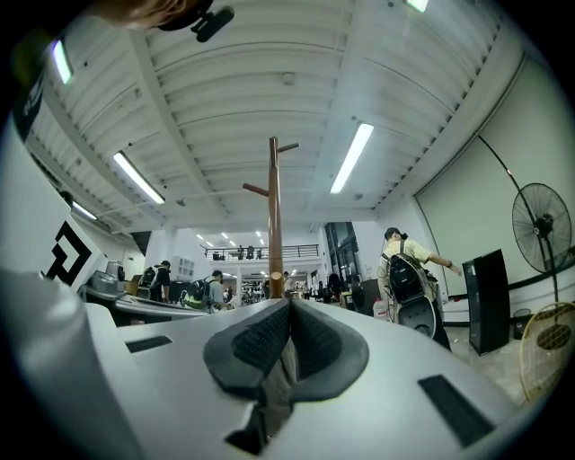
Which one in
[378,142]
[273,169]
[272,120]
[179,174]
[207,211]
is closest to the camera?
[273,169]

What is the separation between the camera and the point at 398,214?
2.958 metres

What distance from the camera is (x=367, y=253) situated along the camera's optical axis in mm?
4244

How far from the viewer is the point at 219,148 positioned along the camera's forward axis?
1843mm

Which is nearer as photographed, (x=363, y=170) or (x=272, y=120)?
(x=272, y=120)

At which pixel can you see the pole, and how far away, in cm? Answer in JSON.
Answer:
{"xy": [274, 216], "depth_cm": 37.0}

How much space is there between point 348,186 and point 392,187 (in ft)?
4.194

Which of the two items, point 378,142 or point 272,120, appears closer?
point 272,120

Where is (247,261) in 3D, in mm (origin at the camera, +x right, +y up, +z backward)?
(-1650, -1207, -5186)

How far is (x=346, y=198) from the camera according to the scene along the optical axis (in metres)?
3.308

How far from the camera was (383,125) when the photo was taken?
1.543 meters

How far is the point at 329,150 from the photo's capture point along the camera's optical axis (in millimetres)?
2002

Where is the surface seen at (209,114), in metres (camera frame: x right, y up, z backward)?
(-1.059, 1.558, -1.326)

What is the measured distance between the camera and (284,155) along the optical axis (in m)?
2.127

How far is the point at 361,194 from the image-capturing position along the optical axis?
2.520 m

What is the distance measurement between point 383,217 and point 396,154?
1955 mm

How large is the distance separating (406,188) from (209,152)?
4161 mm

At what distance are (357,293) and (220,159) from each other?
4.568 m
